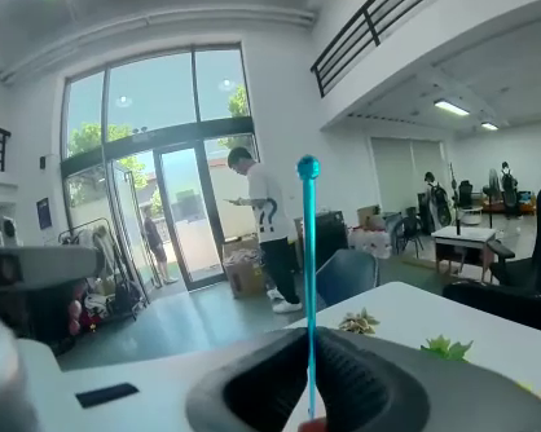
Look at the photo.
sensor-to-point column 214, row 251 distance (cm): 317
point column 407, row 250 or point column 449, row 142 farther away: point column 449, row 142
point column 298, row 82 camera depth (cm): 316
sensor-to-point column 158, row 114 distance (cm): 297
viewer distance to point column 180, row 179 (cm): 307
